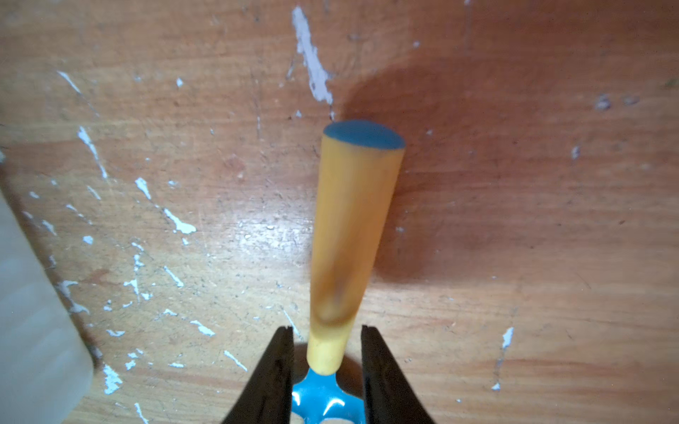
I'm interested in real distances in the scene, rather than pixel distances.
line length pixel x=485, y=329 to pixel x=503, y=177 ... 0.069 metres
line length pixel x=173, y=217 to pixel x=234, y=255 ... 0.032 metres
line length pixel x=201, y=312 to pixel x=409, y=392 ... 0.117 metres
pixel x=503, y=177 depth estimate ... 0.085 metres
pixel x=173, y=217 z distance from camera ... 0.111 metres
viewer distance to pixel x=552, y=322 ... 0.105 metres
